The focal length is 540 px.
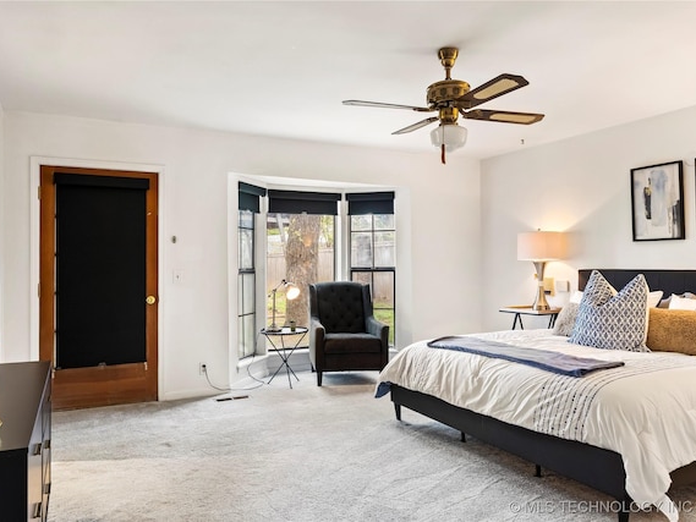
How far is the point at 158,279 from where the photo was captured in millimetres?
4803

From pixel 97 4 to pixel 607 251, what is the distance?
4538mm

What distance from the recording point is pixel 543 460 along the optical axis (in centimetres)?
283

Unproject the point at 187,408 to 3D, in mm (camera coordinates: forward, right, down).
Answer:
(4518, -1354, 1249)

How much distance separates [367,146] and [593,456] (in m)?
3.96

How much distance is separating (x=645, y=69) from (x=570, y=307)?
71.1 inches

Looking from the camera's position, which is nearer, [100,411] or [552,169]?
[100,411]

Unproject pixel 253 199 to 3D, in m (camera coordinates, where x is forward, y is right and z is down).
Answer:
(5.79, -1.02, -0.66)

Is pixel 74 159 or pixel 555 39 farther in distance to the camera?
pixel 74 159

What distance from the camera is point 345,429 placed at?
3.92 metres

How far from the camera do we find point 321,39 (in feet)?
9.78

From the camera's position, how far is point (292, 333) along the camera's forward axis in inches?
209

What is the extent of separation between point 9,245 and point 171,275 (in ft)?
4.21

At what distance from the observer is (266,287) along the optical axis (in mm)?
6071

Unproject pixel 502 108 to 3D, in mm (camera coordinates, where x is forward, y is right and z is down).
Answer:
(4317, 1232, -1224)

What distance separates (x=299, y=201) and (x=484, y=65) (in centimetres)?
326

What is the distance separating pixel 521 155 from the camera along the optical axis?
596cm

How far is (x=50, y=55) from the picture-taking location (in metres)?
3.19

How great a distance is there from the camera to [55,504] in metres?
2.73

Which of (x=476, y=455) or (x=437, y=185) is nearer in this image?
(x=476, y=455)

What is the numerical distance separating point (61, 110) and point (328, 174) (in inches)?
98.6

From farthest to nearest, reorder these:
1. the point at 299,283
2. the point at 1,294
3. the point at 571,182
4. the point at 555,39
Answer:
the point at 299,283
the point at 571,182
the point at 1,294
the point at 555,39

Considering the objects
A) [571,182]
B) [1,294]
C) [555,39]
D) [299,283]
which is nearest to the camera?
[555,39]
